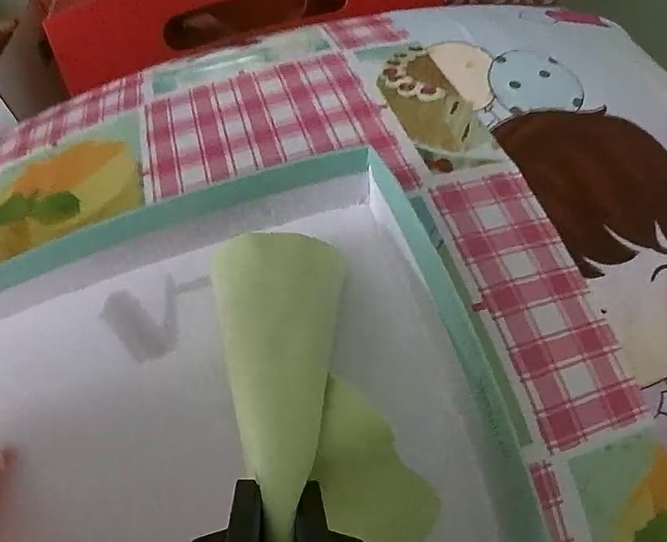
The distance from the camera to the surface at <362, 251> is 19.8 cm.
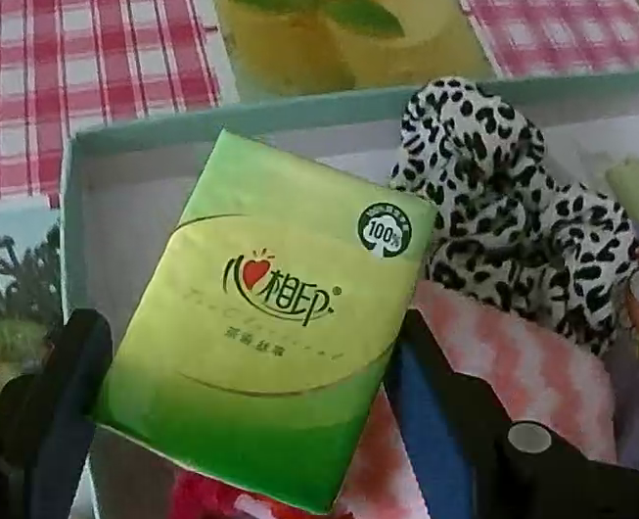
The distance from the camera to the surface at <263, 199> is 11.2 cm.
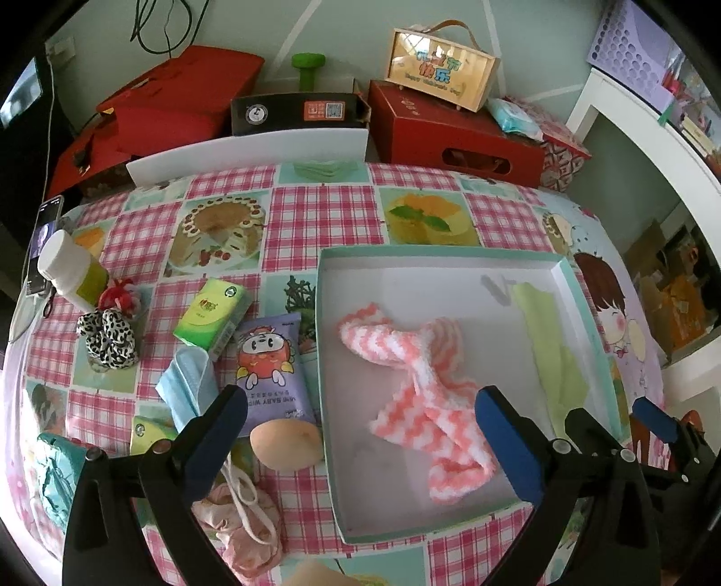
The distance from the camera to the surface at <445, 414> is 17.5 cm.
